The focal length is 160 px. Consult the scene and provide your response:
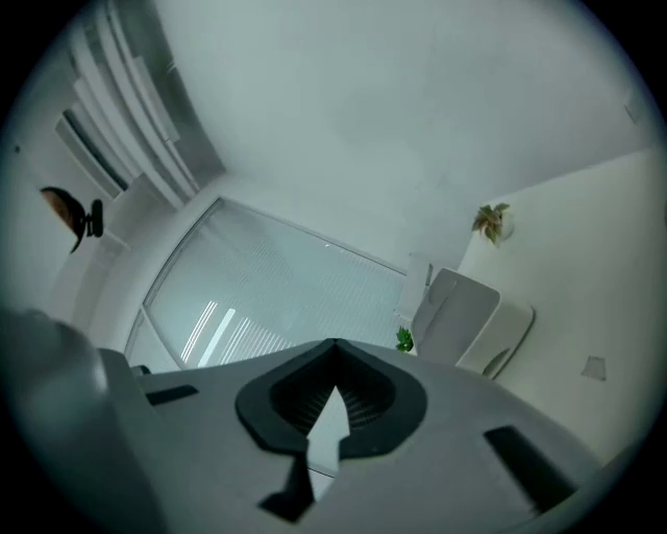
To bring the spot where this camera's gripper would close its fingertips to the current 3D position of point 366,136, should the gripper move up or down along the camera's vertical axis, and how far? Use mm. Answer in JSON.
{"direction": "up", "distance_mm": 551}

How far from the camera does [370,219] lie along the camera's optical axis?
879 millimetres

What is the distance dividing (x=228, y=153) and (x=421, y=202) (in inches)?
54.69

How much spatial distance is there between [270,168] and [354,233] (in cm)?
71.4

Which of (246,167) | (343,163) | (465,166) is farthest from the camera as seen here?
(246,167)

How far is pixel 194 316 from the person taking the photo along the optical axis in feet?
2.662

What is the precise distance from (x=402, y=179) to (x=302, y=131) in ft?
1.654

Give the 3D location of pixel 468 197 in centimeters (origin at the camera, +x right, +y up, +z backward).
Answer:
(51.6, 26.7, -47.0)

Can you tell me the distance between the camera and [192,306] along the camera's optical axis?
2.756 ft

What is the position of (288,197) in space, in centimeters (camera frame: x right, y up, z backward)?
(-32.6, 48.2, -101.9)

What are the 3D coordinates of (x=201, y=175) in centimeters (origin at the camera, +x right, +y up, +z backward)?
(-153.6, 105.0, -133.1)

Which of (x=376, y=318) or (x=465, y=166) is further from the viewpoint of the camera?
(x=376, y=318)

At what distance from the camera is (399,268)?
29.85 inches

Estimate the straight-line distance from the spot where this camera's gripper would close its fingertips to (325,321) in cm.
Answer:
66.0

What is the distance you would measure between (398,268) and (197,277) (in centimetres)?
131.0

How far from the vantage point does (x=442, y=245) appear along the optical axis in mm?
748

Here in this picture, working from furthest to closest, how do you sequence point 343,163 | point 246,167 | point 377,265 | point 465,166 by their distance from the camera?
point 246,167 → point 377,265 → point 343,163 → point 465,166

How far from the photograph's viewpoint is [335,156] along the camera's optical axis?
0.642 meters

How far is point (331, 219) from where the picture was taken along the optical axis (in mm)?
906

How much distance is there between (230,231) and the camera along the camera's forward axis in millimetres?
1020

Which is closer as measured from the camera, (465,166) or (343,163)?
(465,166)

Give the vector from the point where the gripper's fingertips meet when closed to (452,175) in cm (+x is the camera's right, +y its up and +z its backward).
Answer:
(43.5, 38.4, -33.7)

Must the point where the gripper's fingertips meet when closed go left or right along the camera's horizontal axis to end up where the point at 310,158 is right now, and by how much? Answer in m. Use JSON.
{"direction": "left", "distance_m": 0.121}

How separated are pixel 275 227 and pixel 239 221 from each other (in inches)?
13.77

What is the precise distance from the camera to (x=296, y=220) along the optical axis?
93.4 centimetres

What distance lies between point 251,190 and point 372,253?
106.9 centimetres

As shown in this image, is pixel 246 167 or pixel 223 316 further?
pixel 246 167
